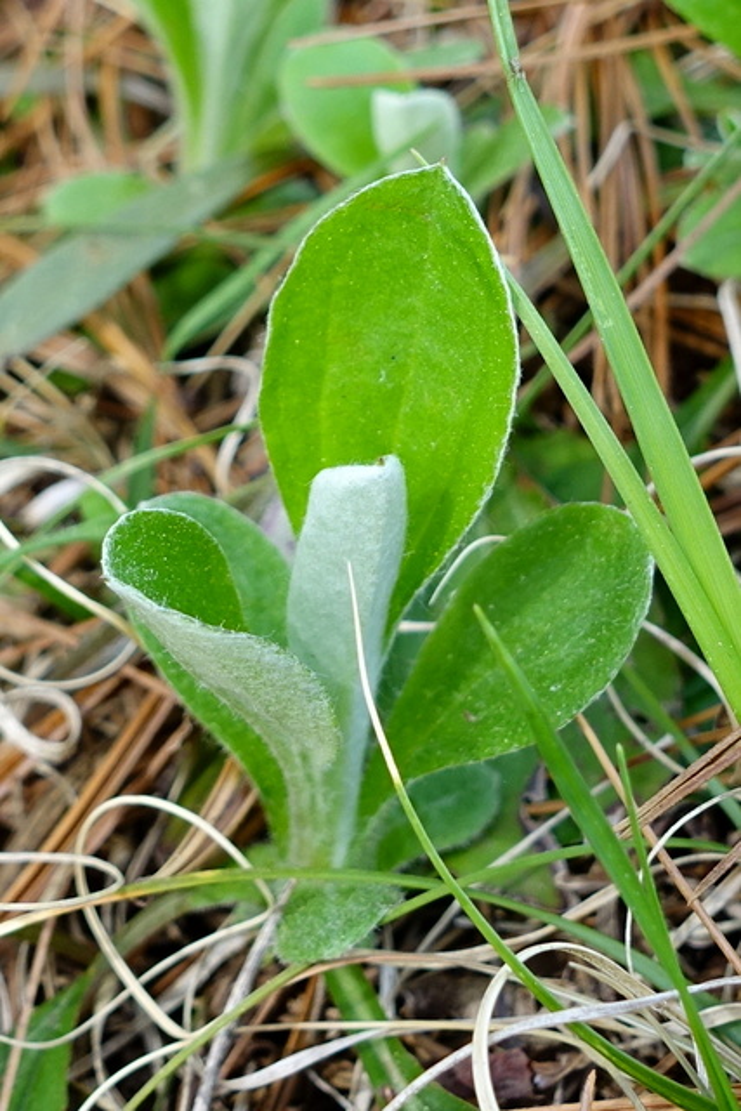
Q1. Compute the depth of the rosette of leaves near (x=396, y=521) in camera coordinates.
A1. approx. 0.15 metres

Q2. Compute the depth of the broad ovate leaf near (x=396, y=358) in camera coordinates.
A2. approx. 0.16 metres

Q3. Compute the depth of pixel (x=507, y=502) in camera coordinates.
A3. approx. 0.19 metres

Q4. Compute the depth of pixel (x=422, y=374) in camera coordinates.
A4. approx. 0.16 metres

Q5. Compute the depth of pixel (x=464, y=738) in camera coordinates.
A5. approx. 0.16 metres

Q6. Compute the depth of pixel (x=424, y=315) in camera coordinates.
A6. approx. 0.15 metres

